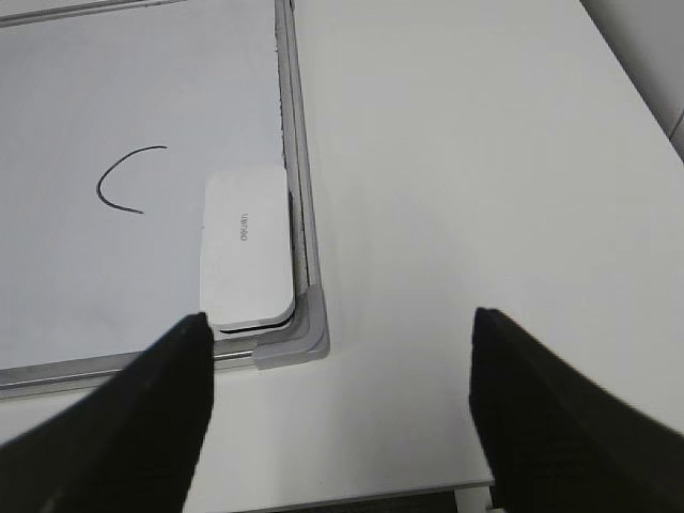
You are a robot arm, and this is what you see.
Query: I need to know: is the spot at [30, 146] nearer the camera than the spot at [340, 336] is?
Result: No.
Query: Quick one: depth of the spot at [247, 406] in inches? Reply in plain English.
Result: Seen from the camera, the spot at [247, 406] lies at a depth of 13 inches.
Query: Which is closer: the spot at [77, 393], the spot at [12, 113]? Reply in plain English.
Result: For the spot at [77, 393] versus the spot at [12, 113], closer to the camera is the spot at [77, 393].
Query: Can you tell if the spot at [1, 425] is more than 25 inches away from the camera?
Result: No.
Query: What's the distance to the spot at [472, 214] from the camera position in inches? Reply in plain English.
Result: The range from the camera to the spot at [472, 214] is 15 inches.
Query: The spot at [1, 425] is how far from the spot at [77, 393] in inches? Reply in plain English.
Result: The spot at [1, 425] lies at a distance from the spot at [77, 393] of about 2 inches.
